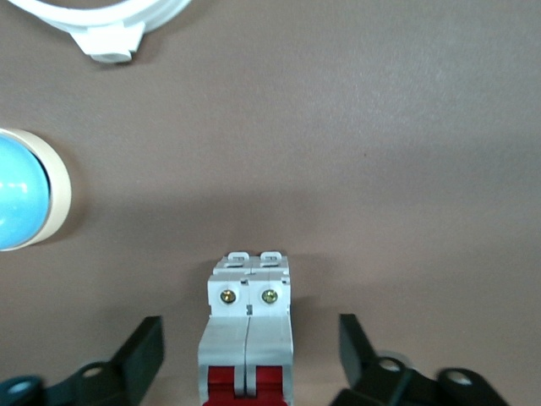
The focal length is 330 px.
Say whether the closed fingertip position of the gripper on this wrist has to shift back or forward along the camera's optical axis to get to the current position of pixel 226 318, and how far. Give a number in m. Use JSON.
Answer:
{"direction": "back", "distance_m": 0.027}

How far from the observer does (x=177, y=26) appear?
0.536ft

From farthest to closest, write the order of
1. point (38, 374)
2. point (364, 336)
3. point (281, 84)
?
point (38, 374) > point (281, 84) > point (364, 336)

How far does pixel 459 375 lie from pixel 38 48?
0.229 m

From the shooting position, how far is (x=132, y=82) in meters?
0.168

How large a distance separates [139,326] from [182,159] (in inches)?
3.31

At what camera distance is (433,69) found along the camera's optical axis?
16.4cm

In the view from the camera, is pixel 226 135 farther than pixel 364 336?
Yes

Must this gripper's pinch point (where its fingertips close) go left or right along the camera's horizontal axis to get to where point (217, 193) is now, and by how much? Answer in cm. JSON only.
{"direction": "left", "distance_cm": 1.9}

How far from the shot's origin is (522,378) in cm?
18.8

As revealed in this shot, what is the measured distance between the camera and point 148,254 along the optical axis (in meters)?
0.181

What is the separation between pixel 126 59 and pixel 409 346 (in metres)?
0.217

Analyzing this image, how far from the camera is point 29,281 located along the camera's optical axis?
0.184 metres

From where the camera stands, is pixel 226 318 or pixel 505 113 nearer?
pixel 226 318

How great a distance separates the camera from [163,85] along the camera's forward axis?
16.8 cm

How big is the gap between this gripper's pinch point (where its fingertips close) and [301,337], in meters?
0.039

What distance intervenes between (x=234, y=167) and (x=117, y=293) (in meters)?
0.098

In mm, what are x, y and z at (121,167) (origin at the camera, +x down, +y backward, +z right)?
(-20, -174, -81)

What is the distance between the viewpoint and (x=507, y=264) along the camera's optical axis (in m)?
0.178

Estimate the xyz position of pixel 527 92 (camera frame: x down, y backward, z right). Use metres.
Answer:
(-0.057, -0.165, 0.130)

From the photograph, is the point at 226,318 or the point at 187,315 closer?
the point at 226,318

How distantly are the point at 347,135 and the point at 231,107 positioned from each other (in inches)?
2.45

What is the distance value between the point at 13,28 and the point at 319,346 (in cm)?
23.3

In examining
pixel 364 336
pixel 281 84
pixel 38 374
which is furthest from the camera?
pixel 38 374

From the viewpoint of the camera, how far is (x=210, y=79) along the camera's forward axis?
0.167 metres

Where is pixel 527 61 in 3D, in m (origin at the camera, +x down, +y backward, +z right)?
(-0.072, -0.163, 0.128)

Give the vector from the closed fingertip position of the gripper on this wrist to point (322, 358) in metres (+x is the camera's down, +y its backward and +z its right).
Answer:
(0.029, -0.024, 0.040)
